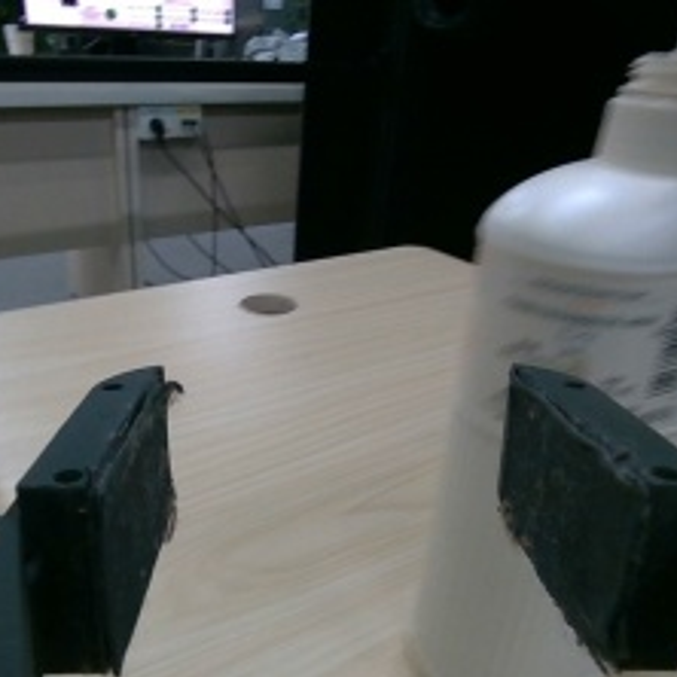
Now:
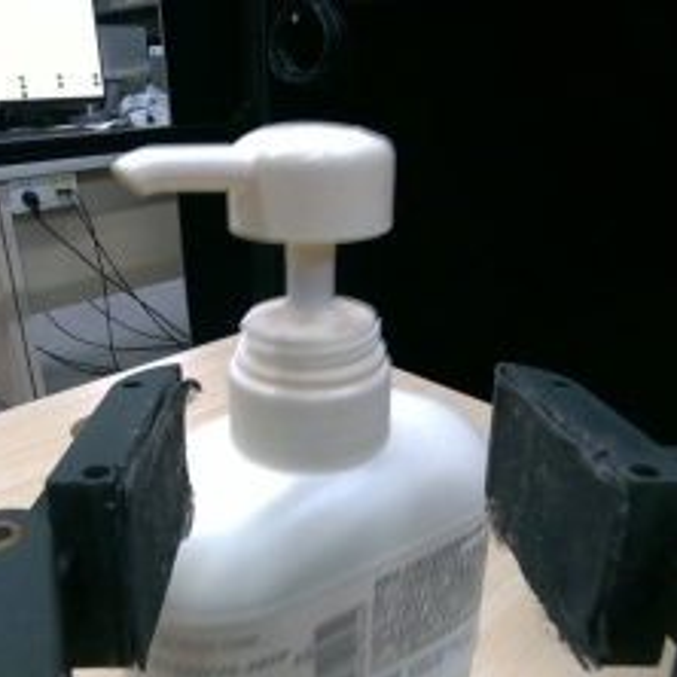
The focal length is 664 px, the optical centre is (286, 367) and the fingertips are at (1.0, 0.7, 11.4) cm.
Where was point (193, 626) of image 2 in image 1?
[597, 271]
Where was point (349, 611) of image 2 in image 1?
out of view
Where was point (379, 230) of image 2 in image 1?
out of view
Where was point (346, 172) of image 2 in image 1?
out of view
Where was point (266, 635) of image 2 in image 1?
[652, 295]
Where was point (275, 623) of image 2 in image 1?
[662, 285]
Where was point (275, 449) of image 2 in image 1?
[662, 159]
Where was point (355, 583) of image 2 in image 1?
out of view
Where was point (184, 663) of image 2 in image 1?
[576, 312]
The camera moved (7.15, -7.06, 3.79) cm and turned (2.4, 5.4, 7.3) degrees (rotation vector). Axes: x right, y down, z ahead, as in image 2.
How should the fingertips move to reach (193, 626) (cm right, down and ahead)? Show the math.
In image 1: (597, 271)
Lens distortion: small
With the camera's turn undone = (597, 271) rotated by (-2.4, -5.4, -7.3) degrees = (510, 269)
Disparity in y = 269 - 626 = -357 px
Pixels from centre = 269 - 367 = -98 px
Depth = (focal length * move down - pixels from centre * move ahead) / disparity = (664 * (-7.06) - (-98) * 3.79) / (-357) = (-4687.84 - (-371.42)) / (-357) = -4316.42 / (-357) = 12.1 cm
Right of the camera = (x - centre x) * depth / focal length = (193 - 286) * 12.1 / 664 = -1.7 cm
Down from the camera = (y - centre y) * depth / focal length = (626 - 367) * 12.1 / 664 = 4.7 cm
Offset = (right, down, depth) - fingertips = (-1.7, 4.7, 12.1) - (1.0, 0.7, 11.4) = (-2.7, 4.0, 0.7) cm
Between the fingers? no
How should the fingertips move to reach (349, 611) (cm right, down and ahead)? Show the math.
In image 1: out of view, so can't triangulate
Depth by eye ≈ 13.3 cm
Right of the camera = (x - centre x) * depth / focal length = (349 - 286) * 13.3 / 664 = 1.3 cm
Down from the camera = (y - centre y) * depth / focal length = (611 - 367) * 13.3 / 664 = 4.9 cm
Offset = (right, down, depth) - fingertips = (1.3, 4.9, 13.3) - (1.0, 0.7, 11.4) = (0.3, 4.2, 1.9) cm
Between the fingers? no
